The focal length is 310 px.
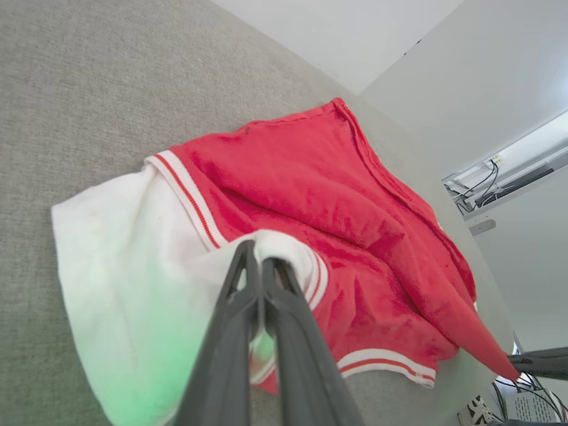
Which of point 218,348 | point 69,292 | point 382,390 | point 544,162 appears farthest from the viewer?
point 544,162

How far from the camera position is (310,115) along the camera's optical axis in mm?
297

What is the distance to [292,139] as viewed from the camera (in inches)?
9.98

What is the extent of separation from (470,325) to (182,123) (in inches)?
11.38

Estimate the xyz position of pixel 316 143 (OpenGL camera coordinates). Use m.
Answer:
(0.028, 0.062, -0.274)

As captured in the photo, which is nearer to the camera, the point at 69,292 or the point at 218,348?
the point at 218,348

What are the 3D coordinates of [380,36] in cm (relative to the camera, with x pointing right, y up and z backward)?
(20.8, 38.6, -67.0)

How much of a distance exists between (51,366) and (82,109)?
0.401 feet

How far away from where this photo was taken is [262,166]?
0.20 metres

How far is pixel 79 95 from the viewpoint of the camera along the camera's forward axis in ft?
0.51

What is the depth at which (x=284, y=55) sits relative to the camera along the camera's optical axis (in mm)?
344

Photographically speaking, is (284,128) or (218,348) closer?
(218,348)

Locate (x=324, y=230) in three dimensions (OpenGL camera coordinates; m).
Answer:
(0.029, -0.012, -0.228)

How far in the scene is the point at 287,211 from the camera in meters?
0.20

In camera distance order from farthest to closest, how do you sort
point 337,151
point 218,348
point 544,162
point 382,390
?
point 544,162 → point 337,151 → point 382,390 → point 218,348

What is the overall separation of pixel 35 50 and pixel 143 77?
0.06 metres

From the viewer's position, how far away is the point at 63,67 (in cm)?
15.6

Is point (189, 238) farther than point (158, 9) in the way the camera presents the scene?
No

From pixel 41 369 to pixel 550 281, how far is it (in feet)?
6.17

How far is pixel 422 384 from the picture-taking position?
10.34 inches

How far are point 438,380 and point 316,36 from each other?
2.013 feet

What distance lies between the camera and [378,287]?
9.66 inches

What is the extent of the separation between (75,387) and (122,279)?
0.04 metres
